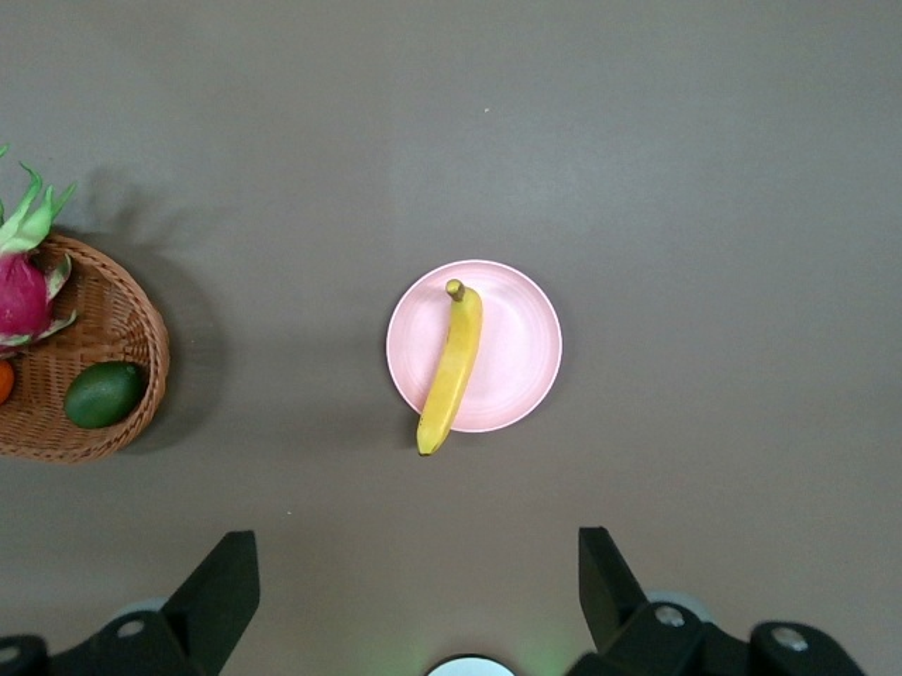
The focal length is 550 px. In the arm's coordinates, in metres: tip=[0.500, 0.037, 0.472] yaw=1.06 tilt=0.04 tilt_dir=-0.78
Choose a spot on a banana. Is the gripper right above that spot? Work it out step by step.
Banana: pixel (461, 345)
Going straight down, the gripper lands at: (445, 329)
Error right in the picture ≈ 0.018 m
Error up in the picture ≈ -0.012 m
Picture right, in the arm's axes = (cos(yaw), sin(yaw)) = (cos(1.06), sin(1.06)) = (0.489, 0.872)
Picture up, in the arm's axes = (-sin(yaw), cos(yaw)) = (-0.872, 0.489)
Move = error right * picture right + error up * picture up = 0.018 * (0.489, 0.872) + (-0.012) * (-0.872, 0.489) = (0.019, 0.010) m
New position = tip + move = (0.500, 0.037) + (0.019, 0.010) = (0.519, 0.047) m
Length of the move = sqrt(0.019^2 + 0.010^2) = 0.021 m
Lined up (within 0.02 m)? 0.021 >= 0.02, so no
